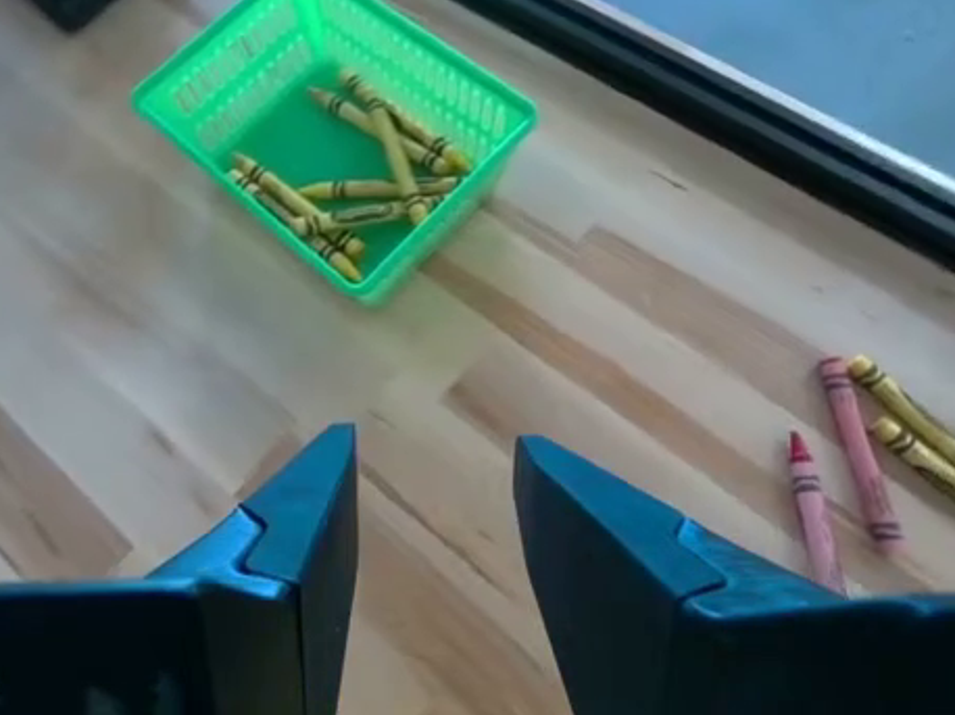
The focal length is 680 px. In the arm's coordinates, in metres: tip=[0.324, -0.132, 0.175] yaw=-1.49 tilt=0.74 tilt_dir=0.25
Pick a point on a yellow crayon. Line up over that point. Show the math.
Yellow crayon: at (866, 374)
Where the gripper would land: (484, 548)
Error right in the picture ≈ 0.160 m
Error up in the picture ≈ 0.067 m
Picture right, in the arm's axes = (cos(yaw), sin(yaw)) = (cos(-1.49), sin(-1.49)) = (0.081, -0.997)
Picture up, in the arm's axes = (-sin(yaw), cos(yaw)) = (0.997, 0.081)
Move = error right × picture right + error up × picture up = 0.160 × (0.081, -0.997) + 0.067 × (0.997, 0.081) = (0.080, -0.154) m
Target = tip + move = (0.324, -0.132) + (0.080, -0.154) = (0.404, -0.286) m
Length of the move = √(0.080² + (-0.154)²) = 0.174 m
Lined up to begin with (within 0.02 m)? 0.174 ≥ 0.02, so no
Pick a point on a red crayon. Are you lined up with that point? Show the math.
Red crayon: at (880, 515)
Where the gripper would land: (484, 548)
Error right in the picture ≈ 0.153 m
Error up in the picture ≈ 0.011 m
Picture right, in the arm's axes = (cos(yaw), sin(yaw)) = (cos(-1.49), sin(-1.49)) = (0.081, -0.997)
Picture up, in the arm's axes = (-sin(yaw), cos(yaw)) = (0.997, 0.081)
Move = error right × picture right + error up × picture up = 0.153 × (0.081, -0.997) + 0.011 × (0.997, 0.081) = (0.023, -0.152) m
Target = tip + move = (0.324, -0.132) + (0.023, -0.152) = (0.347, -0.284) m
Length of the move = √(0.023² + (-0.152)²) = 0.154 m
Lined up (within 0.02 m)? 0.154 ≥ 0.02, so no
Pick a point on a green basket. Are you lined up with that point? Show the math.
Green basket: at (309, 28)
Where the gripper would land: (484, 548)
Error right in the picture ≈ -0.076 m
Error up in the picture ≈ 0.255 m
Picture right, in the arm's axes = (cos(yaw), sin(yaw)) = (cos(-1.49), sin(-1.49)) = (0.081, -0.997)
Picture up, in the arm's axes = (-sin(yaw), cos(yaw)) = (0.997, 0.081)
Move = error right × picture right + error up × picture up = -0.076 × (0.081, -0.997) + 0.255 × (0.997, 0.081) = (0.248, 0.096) m
Target = tip + move = (0.324, -0.132) + (0.248, 0.096) = (0.572, -0.036) m
Length of the move = √(0.248² + 0.096²) = 0.266 m
Lined up (within 0.02 m)? 0.266 ≥ 0.02, so no
